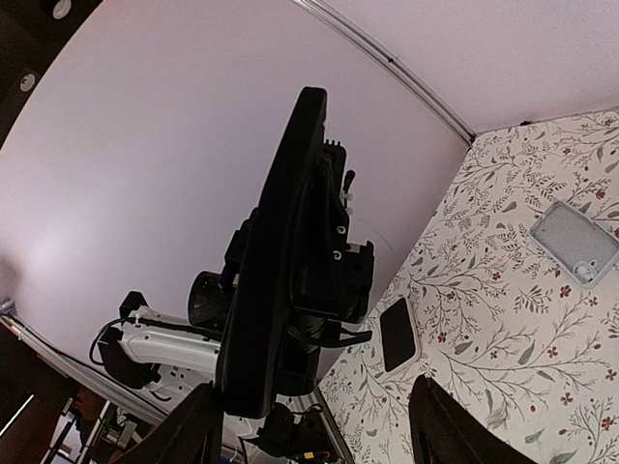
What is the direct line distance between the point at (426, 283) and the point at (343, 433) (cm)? Straight line: 31.5 centimeters.
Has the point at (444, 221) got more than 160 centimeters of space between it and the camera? no
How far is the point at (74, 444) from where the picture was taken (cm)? 250.4 centimeters.
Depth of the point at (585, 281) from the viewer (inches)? It's roughly 11.7 inches from the lens.
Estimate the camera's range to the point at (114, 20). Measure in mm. Approximately 550 millimeters.
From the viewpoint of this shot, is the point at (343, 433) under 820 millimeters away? yes
